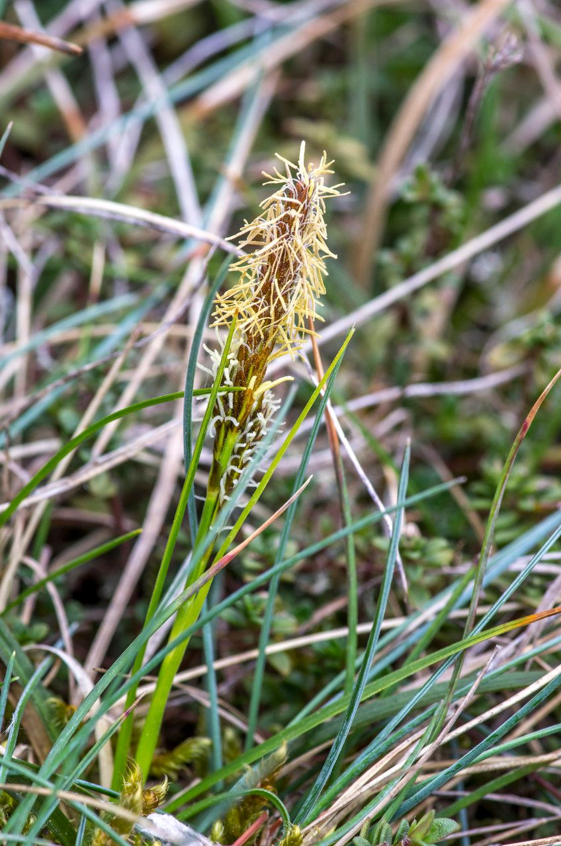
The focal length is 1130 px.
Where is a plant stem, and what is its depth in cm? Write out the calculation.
Location: (184, 613)
Edges: (143, 773), (232, 433)
Apparent size = √((232 − 143)² + (773 − 433)²) = 351 px
True size ≈ 2.8 cm
Depth = focal length × true size / apparent size = 1130 × 2.8 / 351 = 9.0 cm
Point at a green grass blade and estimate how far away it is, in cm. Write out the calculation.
Location: (367, 654)
Edges: (306, 823), (407, 444)
Apparent size = √((407 − 306)² + (823 − 444)²) = 392 px
True size ≈ 3.2 cm
Depth = focal length × true size / apparent size = 1130 × 3.2 / 392 = 9.2 cm
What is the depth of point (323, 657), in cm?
11.5
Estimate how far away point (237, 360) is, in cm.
8.6
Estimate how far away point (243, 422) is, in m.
0.09
